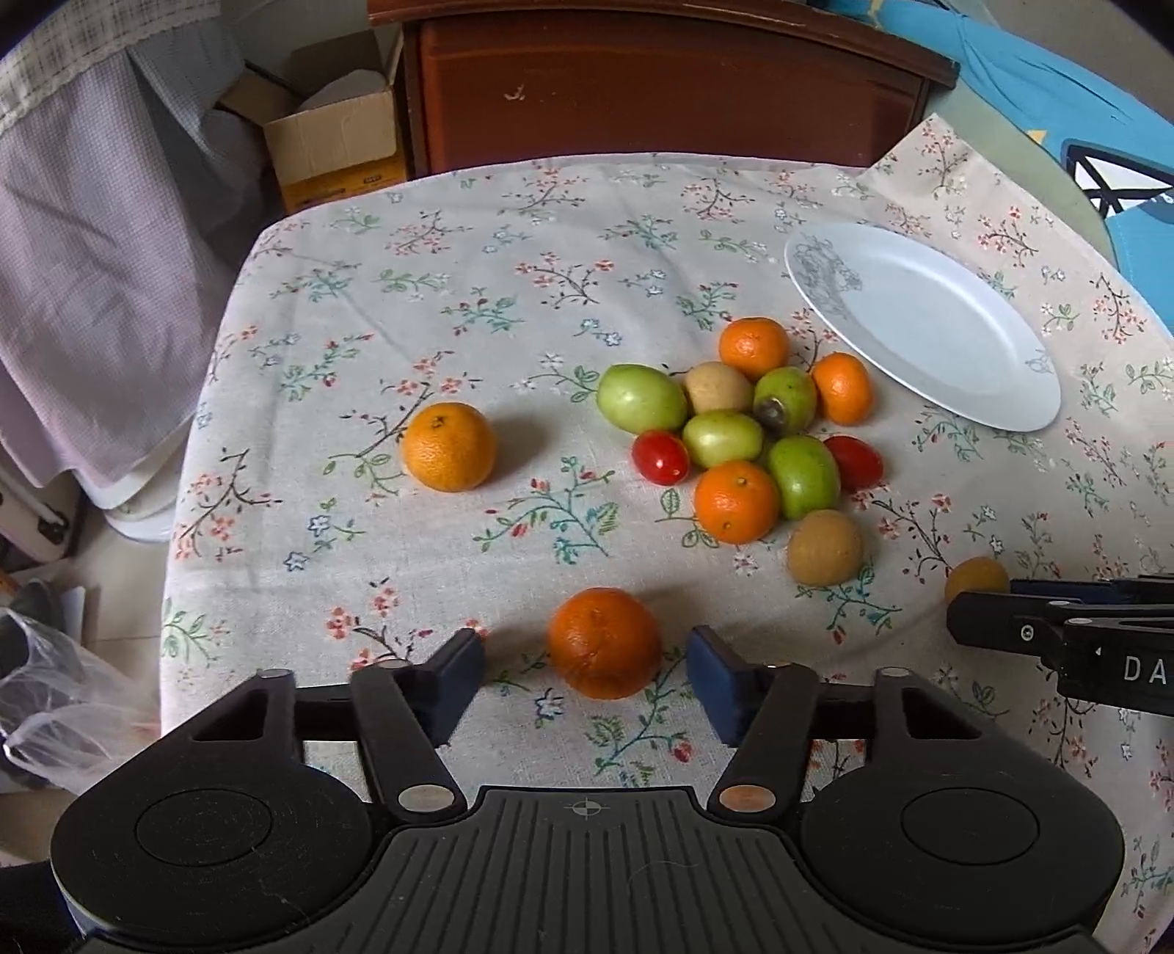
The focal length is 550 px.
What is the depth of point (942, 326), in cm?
28.5
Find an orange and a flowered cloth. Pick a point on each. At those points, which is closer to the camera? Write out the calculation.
Orange: at (601, 637), depth ≈ 14.7 cm
Flowered cloth: at (495, 289), depth ≈ 27.6 cm
Comparison: 14.7 < 27.6
Closer to the camera: orange
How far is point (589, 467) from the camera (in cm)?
21.1
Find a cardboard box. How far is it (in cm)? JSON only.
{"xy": [336, 150], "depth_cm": 38.6}
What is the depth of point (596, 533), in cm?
19.5
